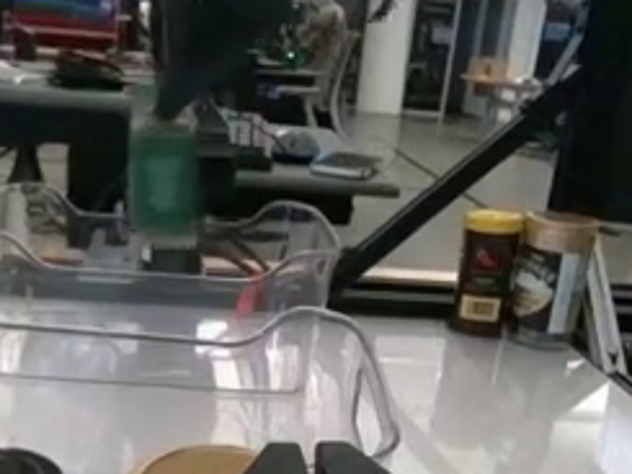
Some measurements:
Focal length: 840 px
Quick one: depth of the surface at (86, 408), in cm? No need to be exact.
About 51 cm.
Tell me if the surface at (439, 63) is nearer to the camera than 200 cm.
No.
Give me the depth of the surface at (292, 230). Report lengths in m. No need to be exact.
About 0.74 m.
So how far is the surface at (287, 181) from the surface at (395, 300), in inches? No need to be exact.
About 13 in.
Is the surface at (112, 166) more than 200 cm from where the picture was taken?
No.
